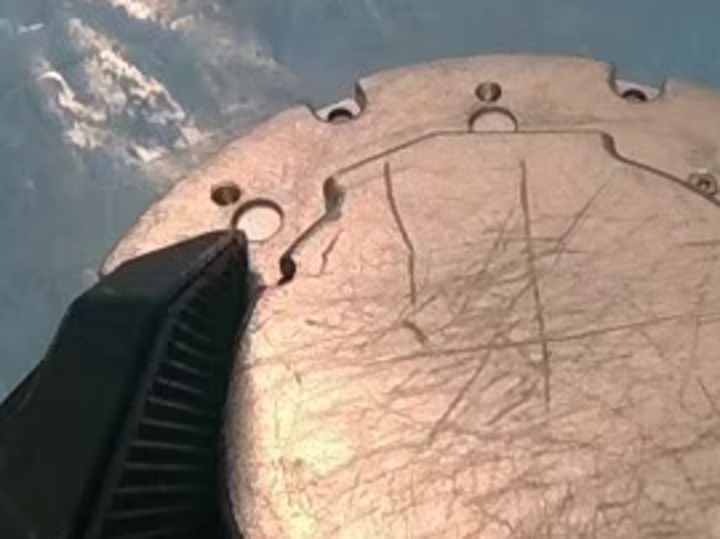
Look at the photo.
Query: What's the distance from my viewpoint to the lid at (x=542, y=414), in centimeters? Tell me briefly.
Result: I'd say 8.9 cm.
Query: How far back from the lens is the spot at pixel (x=172, y=6), in centimeters? Tell me briefly.
Result: Its depth is about 17.5 cm.
Query: Distance, the lid at (x=542, y=414) to the spot at pixel (x=385, y=84), in centimeters? Tell me briefly.
Result: Best guess: 4.7 cm.
Query: The spot at pixel (x=124, y=289) to the spot at pixel (x=364, y=484), how far, in centimeters? Tell me briefly.
Result: Straight line: 2.5 cm.
Query: How far away from the viewer does the spot at pixel (x=572, y=436) sit, in centimeters? Tell me briefly.
Result: Looks like 8.8 cm.
